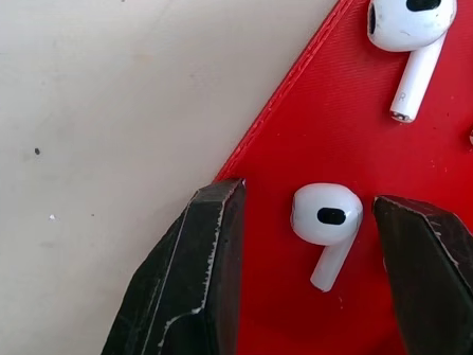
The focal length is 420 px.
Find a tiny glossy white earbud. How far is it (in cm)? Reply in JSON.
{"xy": [327, 211], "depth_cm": 9.5}
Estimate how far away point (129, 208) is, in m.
0.10
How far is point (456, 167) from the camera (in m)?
0.11
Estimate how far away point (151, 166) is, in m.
0.10
